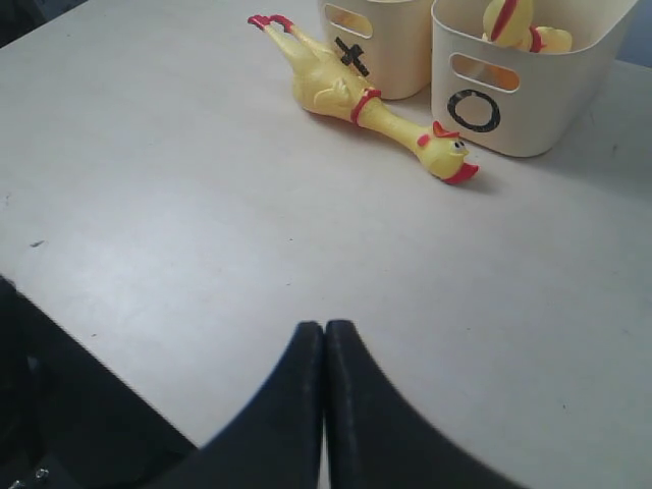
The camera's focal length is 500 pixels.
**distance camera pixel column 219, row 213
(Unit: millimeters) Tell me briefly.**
Maybe 582 millimeters.

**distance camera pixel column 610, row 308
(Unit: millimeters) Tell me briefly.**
Maybe 459 millimeters.

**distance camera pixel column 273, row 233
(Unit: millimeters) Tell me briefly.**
Maybe 554 millimeters.

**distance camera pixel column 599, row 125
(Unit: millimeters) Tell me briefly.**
Maybe 615 millimeters.

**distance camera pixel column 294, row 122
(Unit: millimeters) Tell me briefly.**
Maybe 674 millimeters.

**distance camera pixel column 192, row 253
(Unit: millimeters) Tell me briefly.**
Maybe 549 millimeters.

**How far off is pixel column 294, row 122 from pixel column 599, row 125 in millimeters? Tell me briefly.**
378 millimeters

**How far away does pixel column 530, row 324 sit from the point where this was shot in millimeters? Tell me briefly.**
About 456 millimeters.

